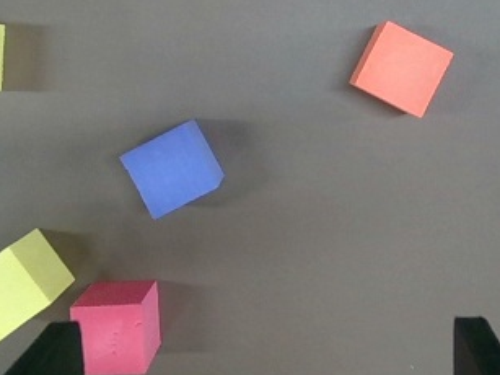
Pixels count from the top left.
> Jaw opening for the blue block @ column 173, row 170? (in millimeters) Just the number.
68
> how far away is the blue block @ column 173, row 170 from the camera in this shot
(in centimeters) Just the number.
51.9
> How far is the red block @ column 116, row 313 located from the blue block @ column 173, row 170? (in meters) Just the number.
0.131
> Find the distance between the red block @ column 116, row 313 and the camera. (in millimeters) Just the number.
527
